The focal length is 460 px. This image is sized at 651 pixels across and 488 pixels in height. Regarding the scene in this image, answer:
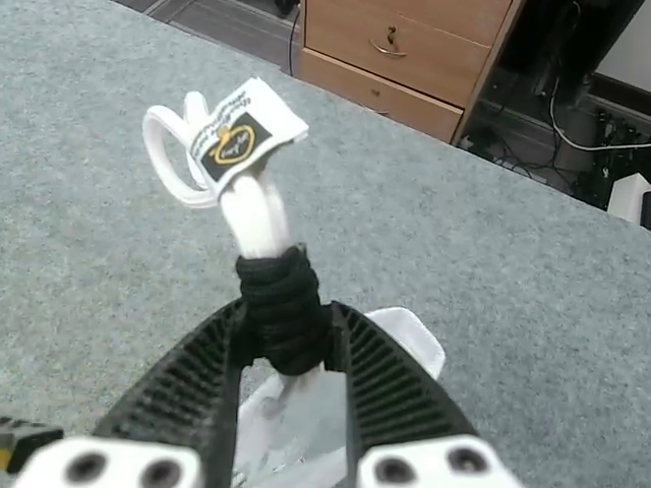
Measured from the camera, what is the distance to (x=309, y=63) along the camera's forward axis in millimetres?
1274

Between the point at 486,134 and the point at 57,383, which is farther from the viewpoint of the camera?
the point at 486,134

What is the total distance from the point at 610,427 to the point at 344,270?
0.783 ft

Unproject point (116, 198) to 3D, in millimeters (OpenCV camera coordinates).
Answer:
(-191, -38, 437)

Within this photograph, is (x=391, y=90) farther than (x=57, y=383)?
Yes

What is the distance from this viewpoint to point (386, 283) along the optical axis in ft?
1.32

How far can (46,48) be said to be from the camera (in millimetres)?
536

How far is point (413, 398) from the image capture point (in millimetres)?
92

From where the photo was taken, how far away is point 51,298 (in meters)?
0.39

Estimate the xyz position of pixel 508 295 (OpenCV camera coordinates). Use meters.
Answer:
(0.164, 0.049, 0.403)

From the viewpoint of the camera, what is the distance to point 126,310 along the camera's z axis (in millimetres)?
382

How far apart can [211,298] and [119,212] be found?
4.95 inches

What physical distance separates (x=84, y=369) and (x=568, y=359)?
383 millimetres

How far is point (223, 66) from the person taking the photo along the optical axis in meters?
0.53

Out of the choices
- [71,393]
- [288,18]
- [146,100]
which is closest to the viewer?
[71,393]

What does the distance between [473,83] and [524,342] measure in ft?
2.80

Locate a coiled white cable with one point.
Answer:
[254, 214]

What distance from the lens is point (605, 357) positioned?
0.38 meters
